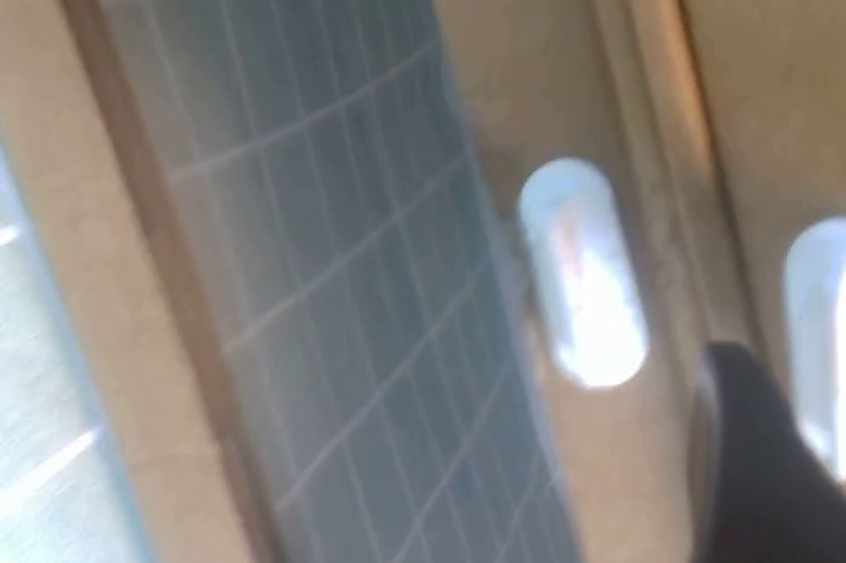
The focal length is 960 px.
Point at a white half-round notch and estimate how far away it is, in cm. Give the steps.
Position in the image: (588, 289)
Edges: (554, 160), (611, 385)
Span in the image = sqrt((611 - 554)^2 + (385 - 160)^2) = 232 px
True span: about 4.0 cm
Distance = focal length * true span / span in the image = 960 * 4.0 / 232 = 16.6 cm
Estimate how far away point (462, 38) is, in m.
0.160
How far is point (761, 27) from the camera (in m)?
0.145
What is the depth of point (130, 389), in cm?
20.7
